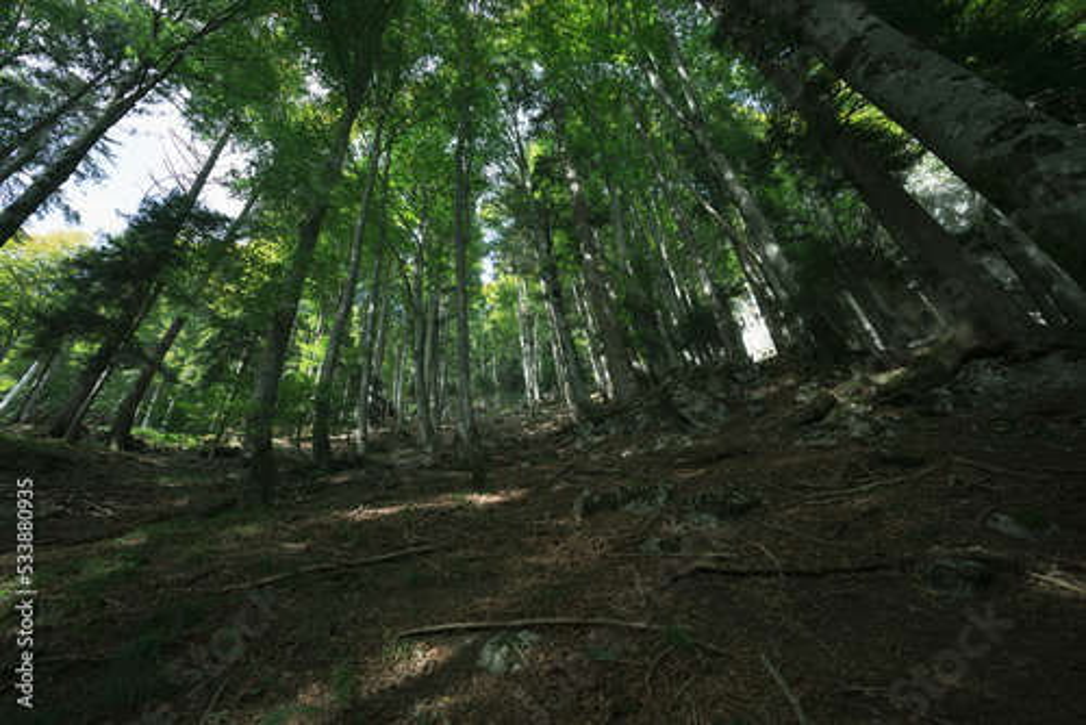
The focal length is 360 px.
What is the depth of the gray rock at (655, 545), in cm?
330.3
